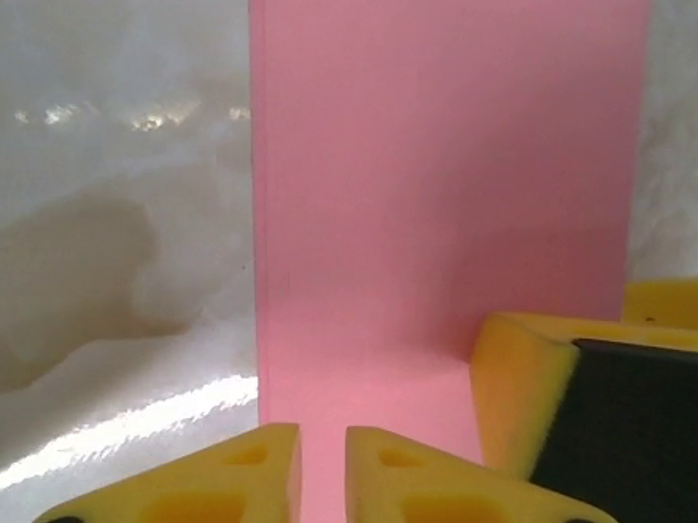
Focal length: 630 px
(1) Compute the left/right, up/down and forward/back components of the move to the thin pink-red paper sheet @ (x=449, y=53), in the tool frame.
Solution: 2.5 cm right, 4.8 cm up, 6.1 cm forward
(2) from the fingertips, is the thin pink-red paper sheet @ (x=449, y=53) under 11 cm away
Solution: yep
